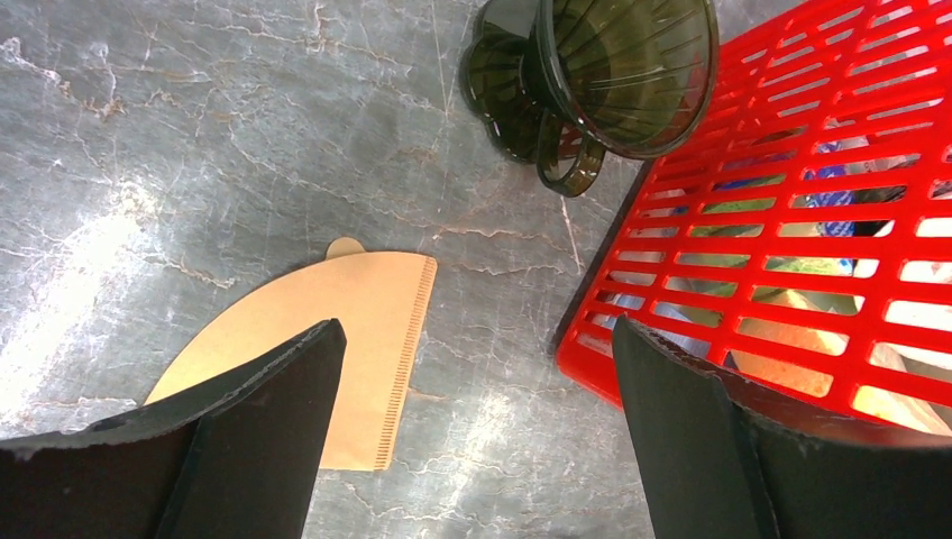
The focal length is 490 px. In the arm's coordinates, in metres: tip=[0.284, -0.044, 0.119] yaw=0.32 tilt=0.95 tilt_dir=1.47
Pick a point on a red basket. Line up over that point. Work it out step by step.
Red basket: pixel (821, 137)
Where the gripper would land: (372, 299)
Error right in the picture ≈ 0.166 m
Error up in the picture ≈ 0.076 m
Picture right, in the arm's axes = (cos(yaw), sin(yaw)) = (cos(0.32), sin(0.32)) = (0.949, 0.315)
Picture up, in the arm's axes = (-sin(yaw), cos(yaw)) = (-0.315, 0.949)
Move = error right * picture right + error up * picture up = 0.166 * (0.949, 0.315) + 0.076 * (-0.315, 0.949) = (0.134, 0.124) m
New position = tip + move = (0.284, -0.044) + (0.134, 0.124) = (0.418, 0.080) m
Distance to move = sqrt(0.134^2 + 0.124^2) = 0.183 m
Already lined up (within 0.02 m)? 0.183 >= 0.02, so no
